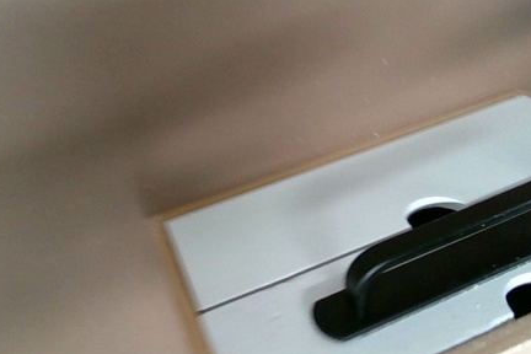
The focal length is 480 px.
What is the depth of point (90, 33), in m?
0.293
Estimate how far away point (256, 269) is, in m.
0.307
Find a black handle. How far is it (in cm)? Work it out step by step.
Position in the image: (467, 257)
Edge pixels: (450, 211), (480, 280)
Size in pixels = √((480 - 450)² + (280 - 211)²) = 75 px
Actual size ≈ 4.1 cm
Distance = focal length × actual size / size in pixels = 480 × 4.1 / 75 = 26.2 cm
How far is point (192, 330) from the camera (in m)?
0.274
